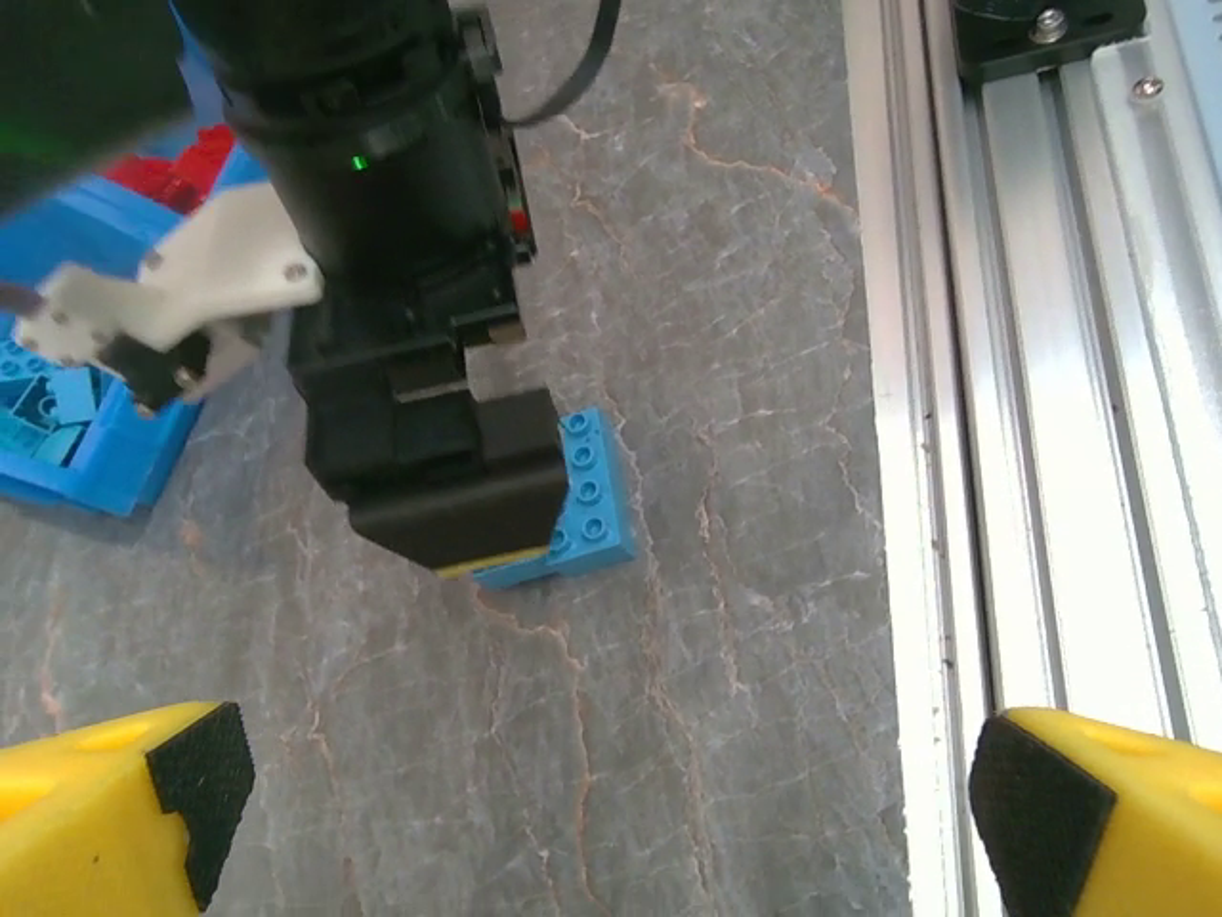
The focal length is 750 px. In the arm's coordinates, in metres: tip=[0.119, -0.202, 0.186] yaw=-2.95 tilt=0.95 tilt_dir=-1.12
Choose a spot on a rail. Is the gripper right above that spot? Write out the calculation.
Rail: at (1070, 344)
Spot straight below the gripper: (806, 787)
Offset right in the picture ≈ 0.113 m
Offset up in the picture ≈ 0.147 m
Picture right, in the arm's axes = (cos(yaw), sin(yaw)) = (cos(-2.95), sin(-2.95)) = (-0.982, -0.190)
Picture up, in the arm's axes = (-sin(yaw), cos(yaw)) = (0.190, -0.982)
Move = offset right · picture right + offset up · picture up = 0.113 · (-0.982, -0.190) + 0.147 · (0.190, -0.982) = (-0.083, -0.166) m
Target = tip + move = (0.119, -0.202) + (-0.083, -0.166) = (0.036, -0.368) m
Distance to move = √((-0.083)² + (-0.166)²) = 0.186 m
Lined up (within 0.02 m)? 0.186 ≥ 0.02, so no
